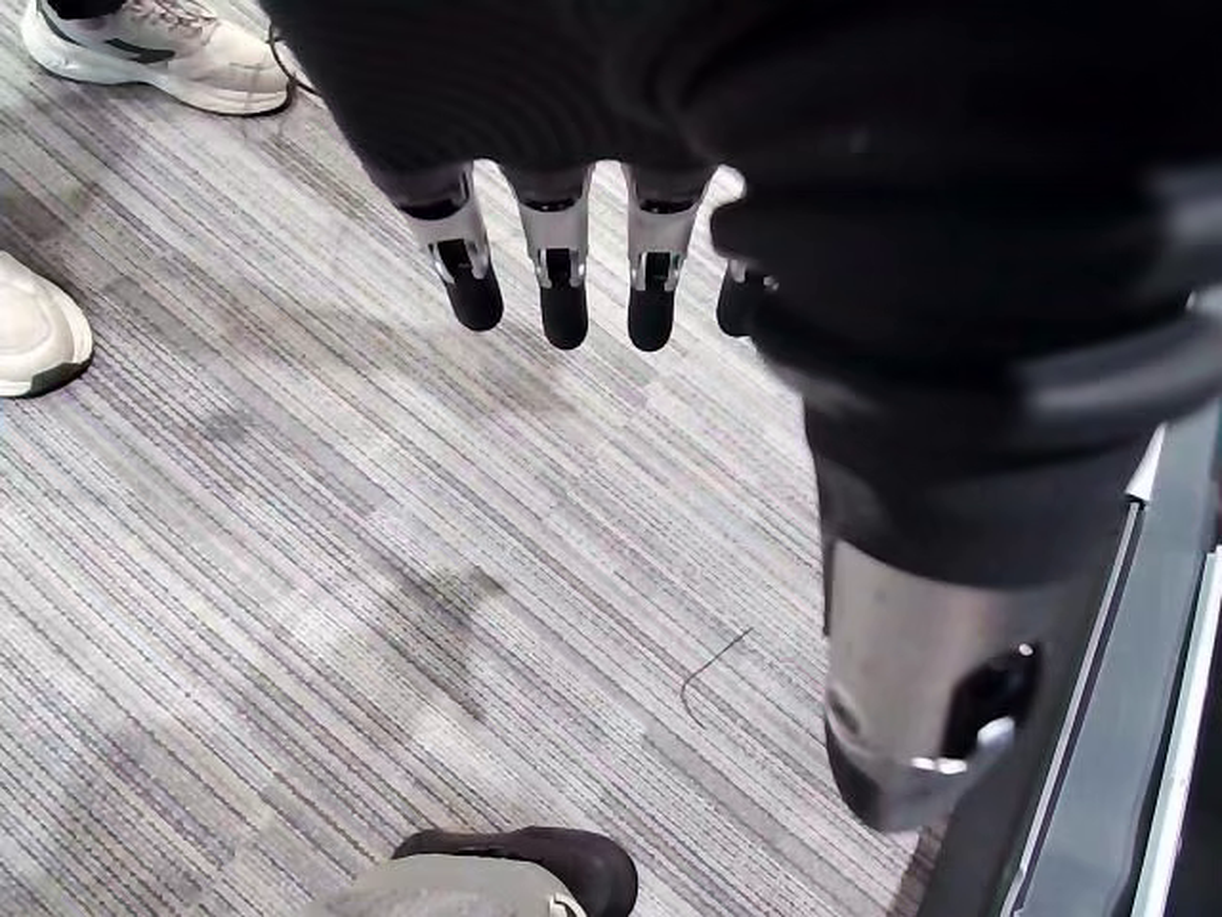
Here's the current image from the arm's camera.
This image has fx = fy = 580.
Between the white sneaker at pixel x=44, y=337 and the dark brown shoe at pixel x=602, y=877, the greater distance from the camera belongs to the white sneaker.
